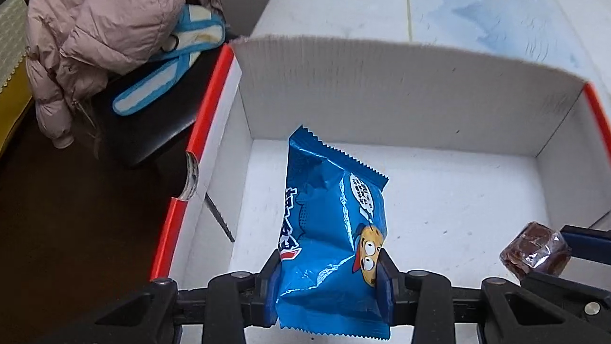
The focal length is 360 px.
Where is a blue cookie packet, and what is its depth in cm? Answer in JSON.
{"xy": [333, 230], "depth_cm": 13.4}
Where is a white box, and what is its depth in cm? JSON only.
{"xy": [484, 146], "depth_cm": 30.1}
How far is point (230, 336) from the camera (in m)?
0.07
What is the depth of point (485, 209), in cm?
28.0
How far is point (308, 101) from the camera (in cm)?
27.4
